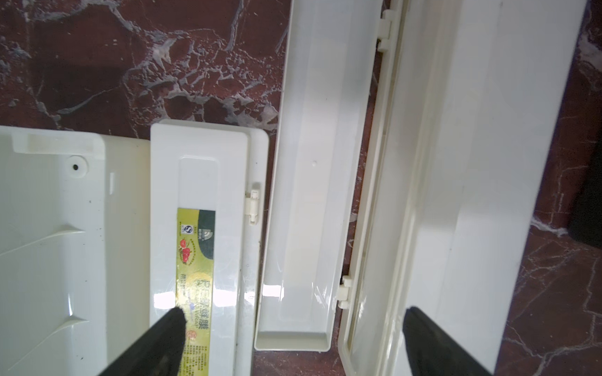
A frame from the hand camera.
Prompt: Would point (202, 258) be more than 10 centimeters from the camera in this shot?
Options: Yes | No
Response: Yes

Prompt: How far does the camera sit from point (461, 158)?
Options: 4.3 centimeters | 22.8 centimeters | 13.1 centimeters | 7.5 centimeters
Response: 13.1 centimeters

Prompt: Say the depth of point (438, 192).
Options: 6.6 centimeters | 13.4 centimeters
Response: 13.4 centimeters

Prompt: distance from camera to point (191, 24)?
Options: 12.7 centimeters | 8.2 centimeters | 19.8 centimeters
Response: 19.8 centimeters

